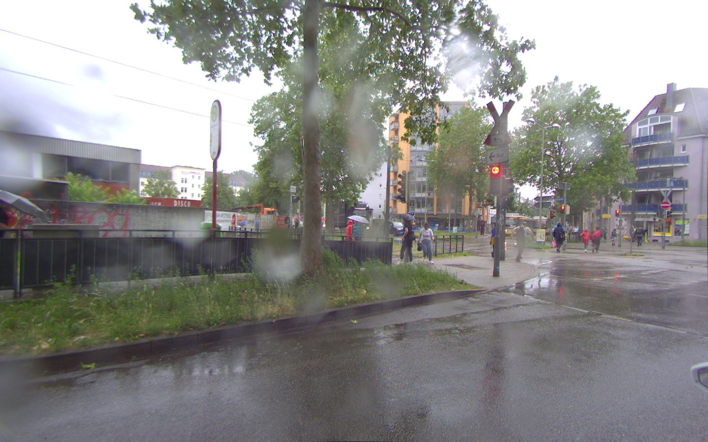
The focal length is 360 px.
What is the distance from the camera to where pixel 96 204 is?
1486cm

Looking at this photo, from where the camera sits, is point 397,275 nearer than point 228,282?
No

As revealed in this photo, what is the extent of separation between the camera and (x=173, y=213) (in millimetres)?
17893

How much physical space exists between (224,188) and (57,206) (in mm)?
49368

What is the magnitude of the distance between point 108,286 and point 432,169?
51919mm

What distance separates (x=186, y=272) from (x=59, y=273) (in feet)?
6.31

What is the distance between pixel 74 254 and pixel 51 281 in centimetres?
48

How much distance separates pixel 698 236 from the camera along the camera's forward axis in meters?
35.6

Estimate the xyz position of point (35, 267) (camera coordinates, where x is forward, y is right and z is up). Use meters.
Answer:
(5.50, -4.86, -0.65)

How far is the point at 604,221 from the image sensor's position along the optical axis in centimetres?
5253

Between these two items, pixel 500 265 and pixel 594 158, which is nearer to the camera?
pixel 500 265

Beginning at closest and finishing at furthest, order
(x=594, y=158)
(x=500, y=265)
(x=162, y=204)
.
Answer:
1. (x=500, y=265)
2. (x=162, y=204)
3. (x=594, y=158)

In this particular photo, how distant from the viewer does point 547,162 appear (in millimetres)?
38510

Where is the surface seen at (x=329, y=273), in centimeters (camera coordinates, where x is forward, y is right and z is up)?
(719, -53, -94)

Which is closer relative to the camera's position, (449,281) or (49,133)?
(449,281)

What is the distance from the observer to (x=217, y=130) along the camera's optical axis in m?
7.23

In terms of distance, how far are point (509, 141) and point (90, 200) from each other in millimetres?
15708

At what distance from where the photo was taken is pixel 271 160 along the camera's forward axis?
27.9 meters

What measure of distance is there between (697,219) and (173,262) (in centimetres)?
5501

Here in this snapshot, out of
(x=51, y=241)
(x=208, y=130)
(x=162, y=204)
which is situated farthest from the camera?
(x=162, y=204)

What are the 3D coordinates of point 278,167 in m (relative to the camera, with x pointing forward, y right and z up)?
(28.45, -6.08, 4.26)

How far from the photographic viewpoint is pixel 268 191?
55567mm

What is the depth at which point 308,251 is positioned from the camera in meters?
6.98
